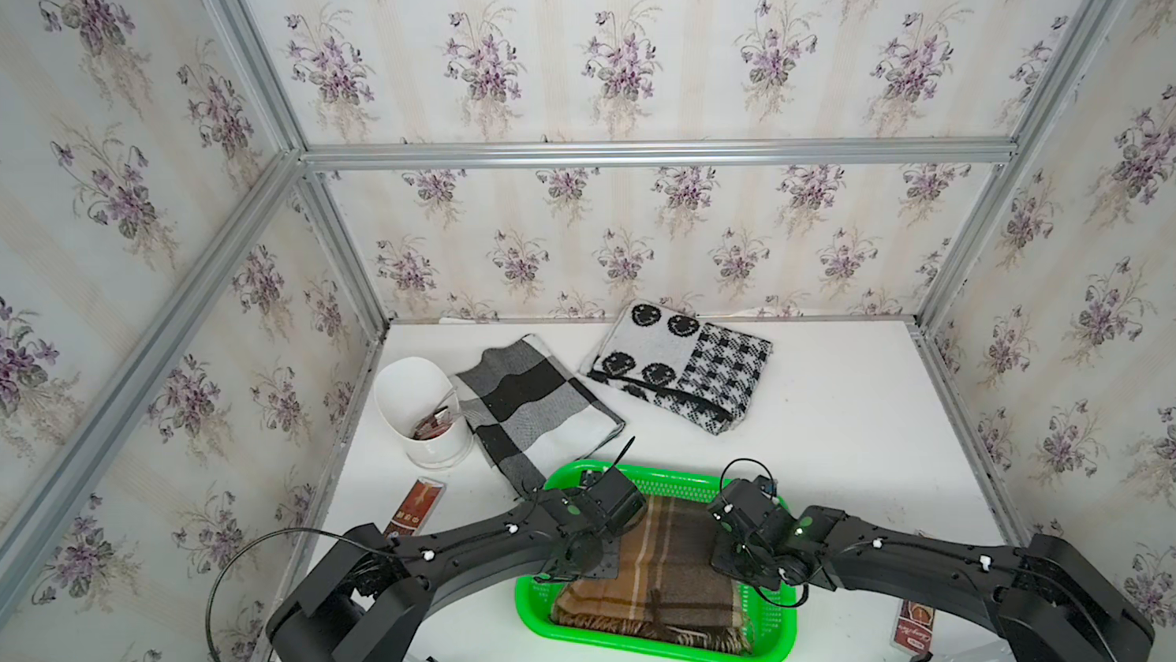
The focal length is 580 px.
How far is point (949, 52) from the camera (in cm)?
88.0
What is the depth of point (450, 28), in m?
0.843
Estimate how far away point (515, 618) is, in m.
0.763
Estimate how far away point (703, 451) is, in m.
1.048
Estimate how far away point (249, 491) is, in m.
0.870
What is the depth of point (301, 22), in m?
0.828
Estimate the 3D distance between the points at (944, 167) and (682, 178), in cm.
46.2
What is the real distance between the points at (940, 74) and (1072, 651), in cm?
84.3
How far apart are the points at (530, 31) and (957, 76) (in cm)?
66.6
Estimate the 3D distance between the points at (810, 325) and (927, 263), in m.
0.260
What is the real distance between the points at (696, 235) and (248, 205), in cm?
74.3
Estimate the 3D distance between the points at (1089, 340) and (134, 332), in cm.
127.3
